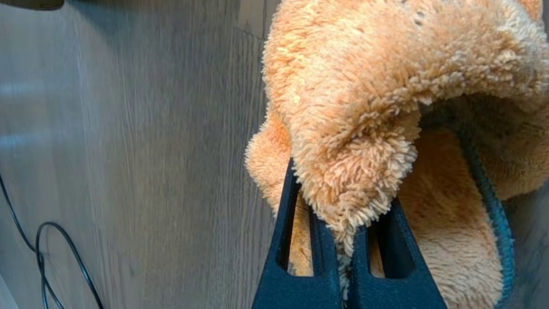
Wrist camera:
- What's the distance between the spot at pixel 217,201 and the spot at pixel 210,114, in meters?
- 0.069 meters
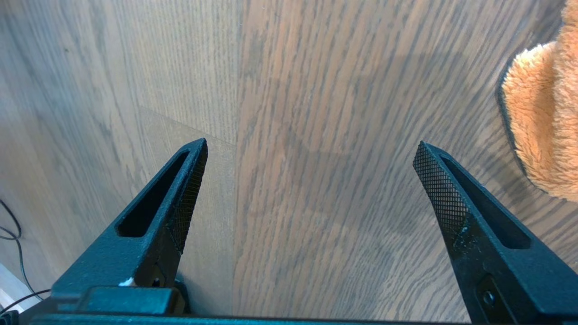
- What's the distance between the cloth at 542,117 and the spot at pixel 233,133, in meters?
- 0.206 meters
